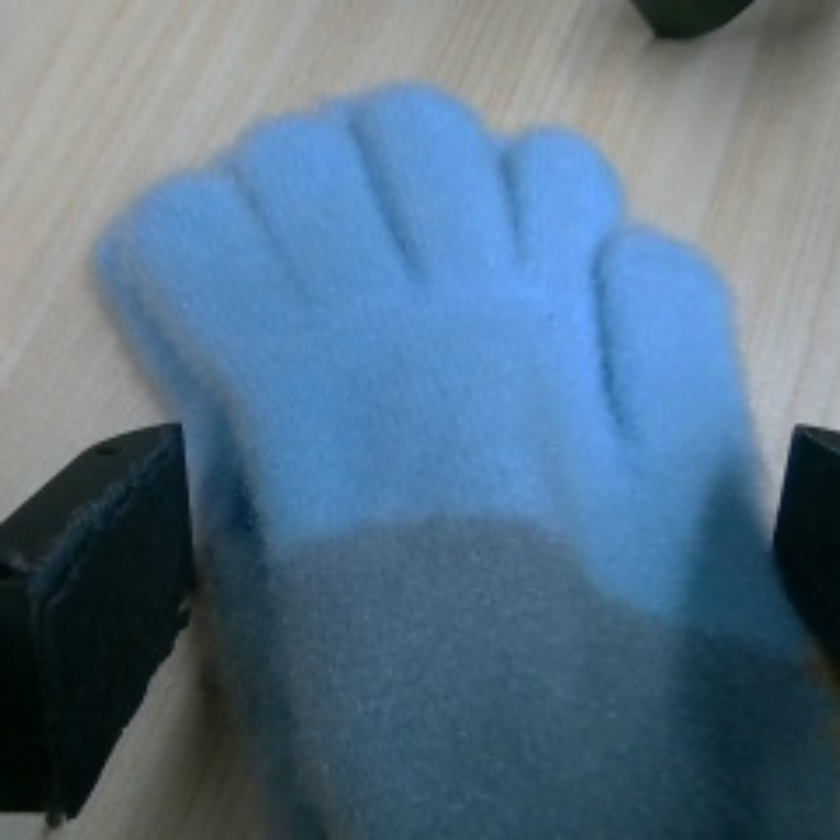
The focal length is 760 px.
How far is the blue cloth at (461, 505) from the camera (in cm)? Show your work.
True size ≈ 7.4 cm
Endpoints: (206, 577), (752, 423)
Apparent size = sqrt((752 - 206)^2 + (577 - 423)^2) = 567 px
Distance = focal length * true size / apparent size = 760 * 7.4 / 567 = 9.9 cm
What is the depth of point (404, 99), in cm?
11.1
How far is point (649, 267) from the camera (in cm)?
10.6
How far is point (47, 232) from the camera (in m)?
0.12
